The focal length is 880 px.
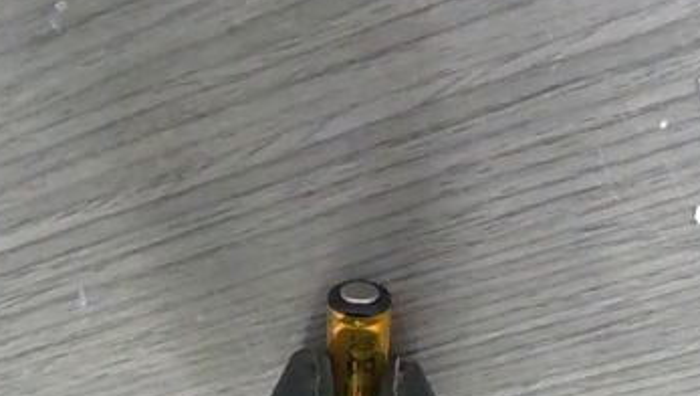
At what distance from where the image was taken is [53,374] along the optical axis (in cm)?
15.9

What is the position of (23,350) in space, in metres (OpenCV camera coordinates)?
(-0.059, 0.028, 0.158)

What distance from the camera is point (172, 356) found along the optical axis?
0.505 ft

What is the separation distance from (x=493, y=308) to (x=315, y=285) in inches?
1.16

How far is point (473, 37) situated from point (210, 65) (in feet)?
0.127

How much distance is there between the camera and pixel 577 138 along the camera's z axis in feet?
0.422

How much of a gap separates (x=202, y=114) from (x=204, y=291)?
3.1 centimetres

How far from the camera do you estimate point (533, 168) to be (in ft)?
0.431

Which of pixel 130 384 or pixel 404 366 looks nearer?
pixel 404 366

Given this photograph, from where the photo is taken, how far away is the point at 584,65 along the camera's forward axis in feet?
0.409

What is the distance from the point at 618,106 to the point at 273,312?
0.065 m

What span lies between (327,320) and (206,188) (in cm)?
2.9

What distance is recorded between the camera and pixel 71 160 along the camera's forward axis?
14.2 cm

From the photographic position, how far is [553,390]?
0.146 meters

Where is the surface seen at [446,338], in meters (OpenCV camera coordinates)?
(0.016, 0.024, 0.145)

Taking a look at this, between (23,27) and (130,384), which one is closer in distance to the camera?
(23,27)

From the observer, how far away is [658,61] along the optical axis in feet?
0.403

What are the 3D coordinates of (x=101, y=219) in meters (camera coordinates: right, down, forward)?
(-0.041, 0.004, 0.145)

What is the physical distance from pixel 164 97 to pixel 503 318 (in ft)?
0.210

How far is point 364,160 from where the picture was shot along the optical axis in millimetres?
135
